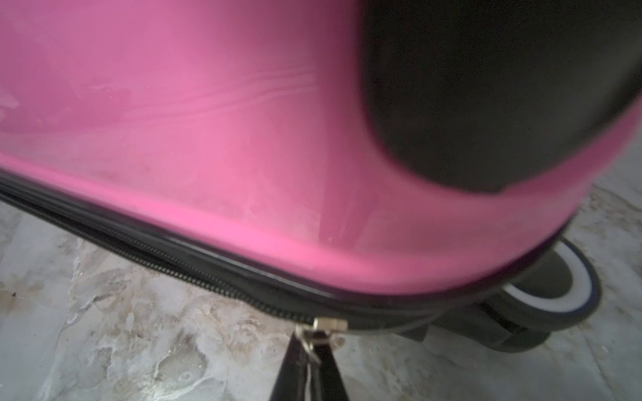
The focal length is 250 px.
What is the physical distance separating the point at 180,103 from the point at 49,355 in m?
0.251

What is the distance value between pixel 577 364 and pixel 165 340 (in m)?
0.258

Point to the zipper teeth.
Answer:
[186,270]

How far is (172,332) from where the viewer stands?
183 millimetres

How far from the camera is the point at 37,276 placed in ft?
0.719

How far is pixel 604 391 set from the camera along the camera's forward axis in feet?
0.475

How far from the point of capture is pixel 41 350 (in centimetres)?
18.7

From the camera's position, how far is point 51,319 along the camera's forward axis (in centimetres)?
19.8

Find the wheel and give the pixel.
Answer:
(556, 298)

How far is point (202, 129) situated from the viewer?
0.201ft

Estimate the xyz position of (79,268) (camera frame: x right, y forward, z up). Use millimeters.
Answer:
(-218, 218, -57)

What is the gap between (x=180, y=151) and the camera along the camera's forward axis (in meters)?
0.067

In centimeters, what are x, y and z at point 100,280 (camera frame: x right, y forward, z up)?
(-19.1, 21.0, -6.4)

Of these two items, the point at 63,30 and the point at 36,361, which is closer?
the point at 63,30

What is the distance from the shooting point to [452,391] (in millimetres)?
151

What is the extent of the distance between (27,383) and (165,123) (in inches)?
9.94

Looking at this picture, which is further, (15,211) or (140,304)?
(15,211)

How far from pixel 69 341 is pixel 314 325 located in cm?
22.9

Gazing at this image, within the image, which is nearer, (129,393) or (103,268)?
(129,393)
